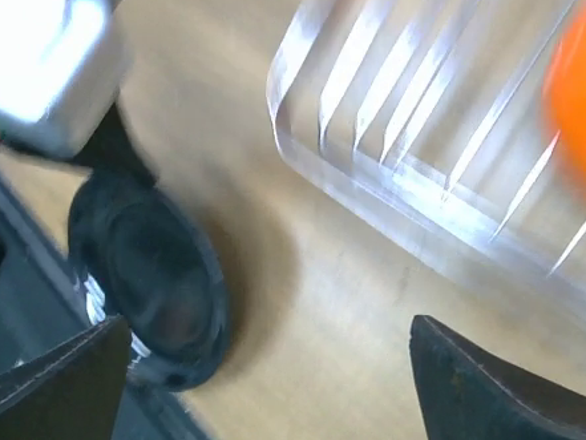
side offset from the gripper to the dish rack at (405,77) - Right 0.07 metres
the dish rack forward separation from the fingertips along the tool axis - 0.19 metres
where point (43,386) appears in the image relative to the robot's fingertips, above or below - Below
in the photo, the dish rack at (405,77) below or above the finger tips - Above
